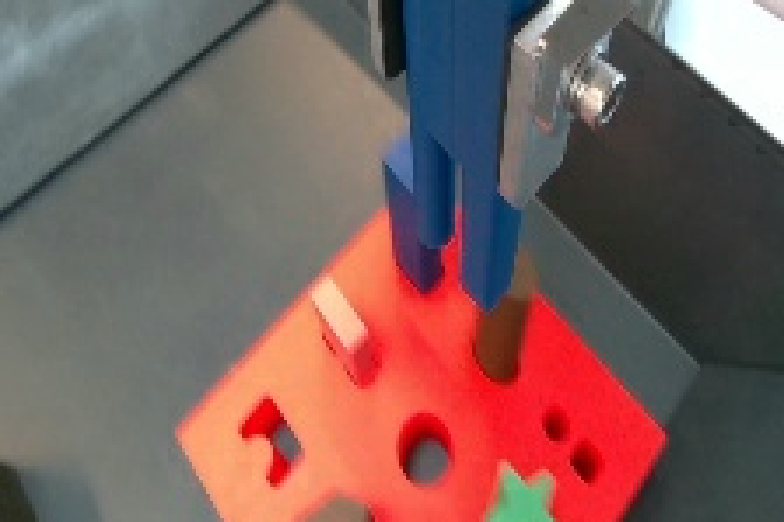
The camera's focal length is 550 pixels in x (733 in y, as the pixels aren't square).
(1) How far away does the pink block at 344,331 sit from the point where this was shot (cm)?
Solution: ~33.3 cm
